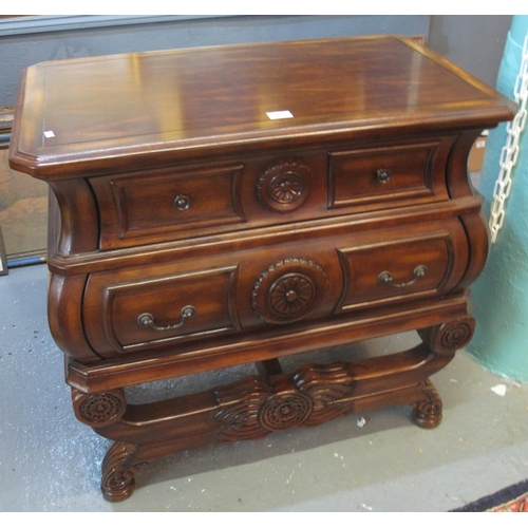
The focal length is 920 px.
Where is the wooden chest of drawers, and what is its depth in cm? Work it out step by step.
Position in the image: (255, 230)
Opposite edges: (52, 285), (512, 112)
Apparent size = √((512 - 52)² + (285 - 112)²) = 491 px
Real size ≈ 90.7 cm
Distance from the camera = focal length · real size / apparent size = 920 · 90.7 / 491 = 169.9 cm
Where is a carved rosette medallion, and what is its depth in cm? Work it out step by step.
Position in the image: (288, 290)
Opposite edges: (253, 309), (324, 272)
Apparent size = √((324 - 253)² + (309 - 272)²) = 80 px
Real size ≈ 14.8 cm
Distance from the camera = focal length · real size / apparent size = 920 · 14.8 / 80 = 170.2 cm
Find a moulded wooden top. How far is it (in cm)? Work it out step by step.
Position in the image: (234, 99)
Opposite edges: (15, 120), (501, 95)
Apparent size = √((501 - 15)² + (120 - 95)²) = 487 px
Real size ≈ 89.6 cm
Distance from the camera = focal length · real size / apparent size = 920 · 89.6 / 487 = 169.3 cm
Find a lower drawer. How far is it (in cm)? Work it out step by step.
Position in the image: (269, 285)
Opposite edges: (86, 320), (466, 250)
Apparent size = √((466 - 86)² + (320 - 250)²) = 386 px
Real size ≈ 71.4 cm
Distance from the camera = focal length · real size / apparent size = 920 · 71.4 / 386 = 170.2 cm
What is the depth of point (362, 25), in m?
2.484
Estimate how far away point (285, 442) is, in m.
2.050
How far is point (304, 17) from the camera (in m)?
2.431
